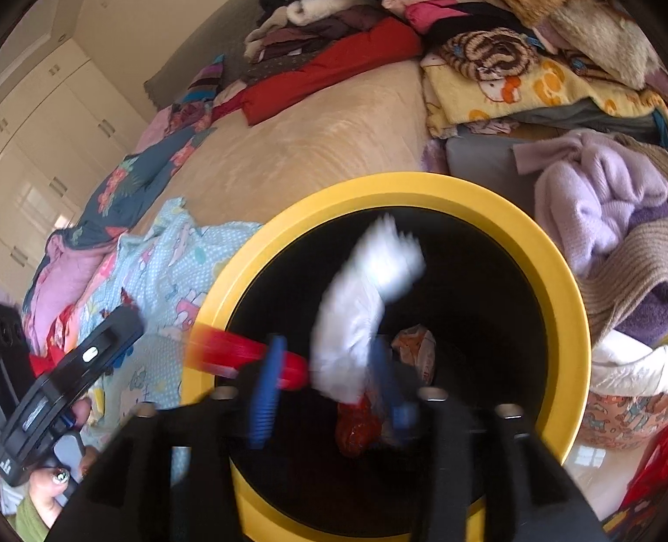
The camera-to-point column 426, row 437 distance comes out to 6.3 centimetres.
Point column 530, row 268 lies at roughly 12.3 centimetres from the camera.
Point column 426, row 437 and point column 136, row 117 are 341.8 centimetres apart.
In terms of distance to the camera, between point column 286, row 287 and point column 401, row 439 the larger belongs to point column 286, row 287.
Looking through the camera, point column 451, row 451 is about 5.1 centimetres away.
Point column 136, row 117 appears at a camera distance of 198.4 centimetres.
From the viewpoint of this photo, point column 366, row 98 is 42.1 centimetres away.
